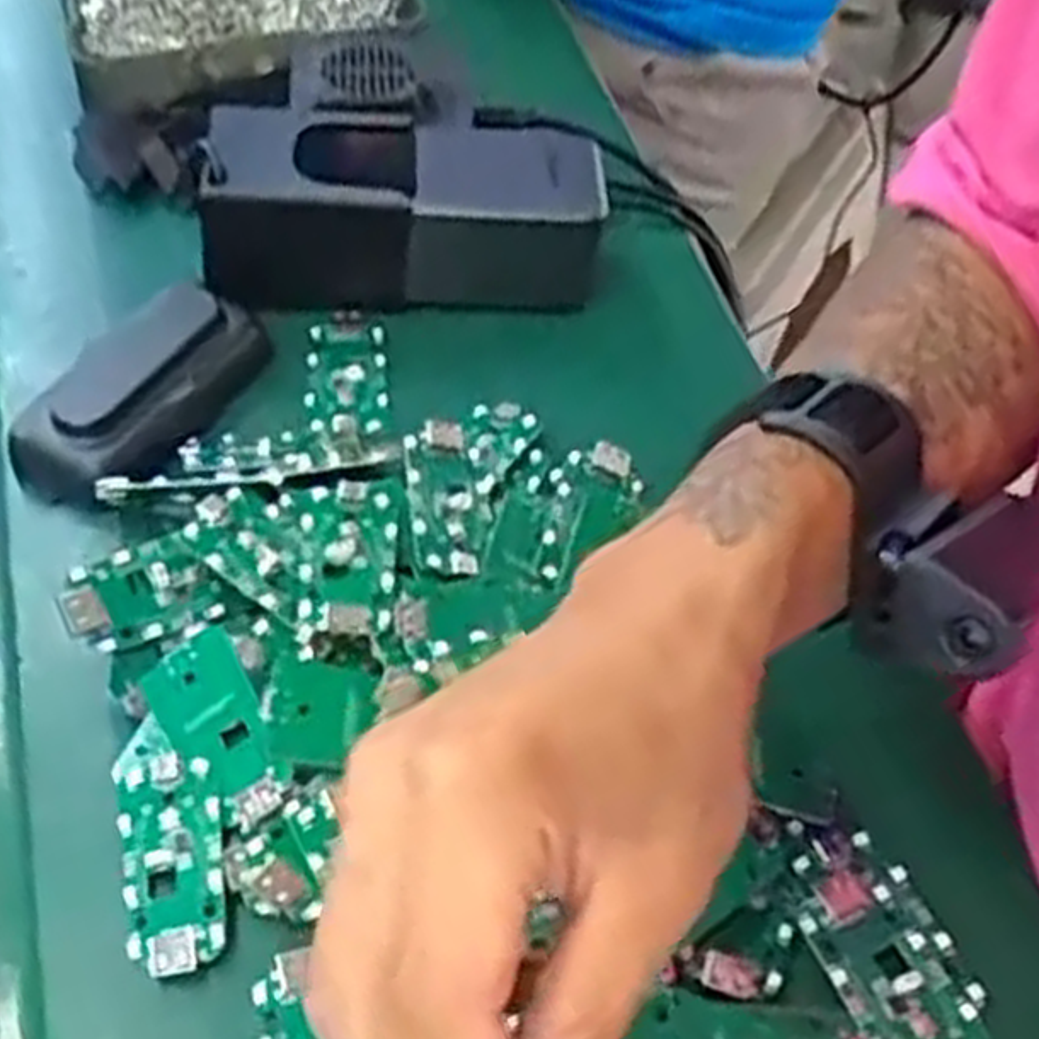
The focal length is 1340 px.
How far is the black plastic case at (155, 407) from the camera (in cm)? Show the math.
Edges: (22, 485), (245, 309)
True span ≈ 10.7 cm
Span in pixels = √((245 − 22)² + (485 − 309)²) = 284 px
Depth = focal length × true span ÷ span in pixels = 1340 × 10.7 ÷ 284 = 50.5 cm
